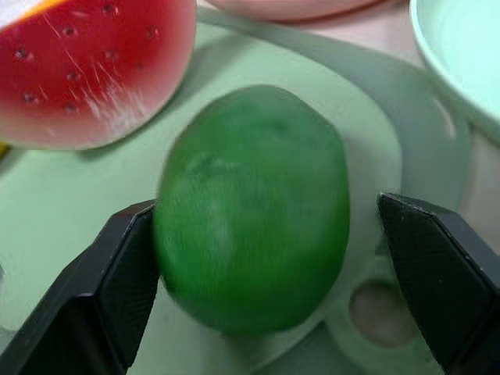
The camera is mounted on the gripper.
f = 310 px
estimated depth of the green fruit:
0.070 m
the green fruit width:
0.052 m
